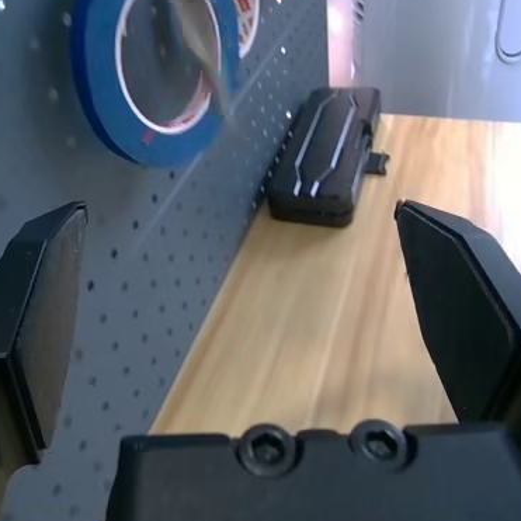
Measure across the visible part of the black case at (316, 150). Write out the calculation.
Physical span: about 9.3 cm
Endpoints: (286, 142), (365, 164)
Span in the image = sqrt((365 - 286)^2 + (164 - 142)^2) = 82 px
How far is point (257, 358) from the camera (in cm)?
42.9
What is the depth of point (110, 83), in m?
0.251
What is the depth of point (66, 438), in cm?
28.5
